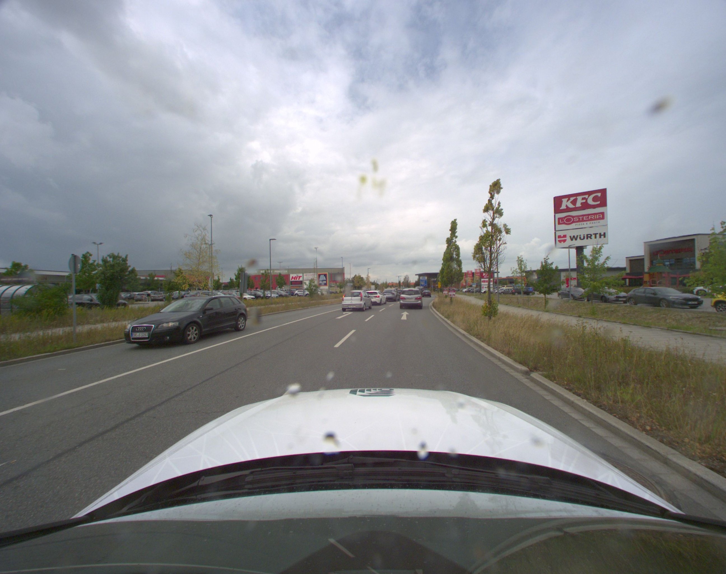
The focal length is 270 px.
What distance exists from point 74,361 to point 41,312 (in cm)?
1047

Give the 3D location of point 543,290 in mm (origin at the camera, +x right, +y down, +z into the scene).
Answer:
(15754, 439, 24444)

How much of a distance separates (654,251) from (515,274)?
4221 cm

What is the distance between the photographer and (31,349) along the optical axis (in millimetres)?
7463

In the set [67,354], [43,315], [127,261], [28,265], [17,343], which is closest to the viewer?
[67,354]

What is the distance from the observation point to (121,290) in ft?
72.0

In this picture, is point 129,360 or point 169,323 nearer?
point 129,360

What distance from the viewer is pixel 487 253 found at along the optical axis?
34.9 ft

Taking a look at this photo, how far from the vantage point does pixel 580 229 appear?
52993 millimetres

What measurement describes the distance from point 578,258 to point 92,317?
2884 centimetres

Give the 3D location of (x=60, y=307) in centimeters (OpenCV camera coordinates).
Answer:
(-1443, 101, 1275)

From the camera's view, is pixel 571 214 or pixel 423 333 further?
pixel 571 214

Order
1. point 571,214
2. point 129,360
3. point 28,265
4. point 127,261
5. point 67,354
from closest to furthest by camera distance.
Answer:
point 129,360, point 67,354, point 127,261, point 28,265, point 571,214

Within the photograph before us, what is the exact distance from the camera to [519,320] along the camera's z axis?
9263 mm

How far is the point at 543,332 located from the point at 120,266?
28.0 m

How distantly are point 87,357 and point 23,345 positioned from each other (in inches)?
73.0

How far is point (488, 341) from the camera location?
284 inches

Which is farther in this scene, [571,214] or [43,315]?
[571,214]

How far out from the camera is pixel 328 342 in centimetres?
774

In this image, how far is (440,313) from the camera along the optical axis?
51.3ft

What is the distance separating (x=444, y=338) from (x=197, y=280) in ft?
68.9

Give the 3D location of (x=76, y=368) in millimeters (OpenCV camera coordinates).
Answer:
(-6137, 1728, 5719)

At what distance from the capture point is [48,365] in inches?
240
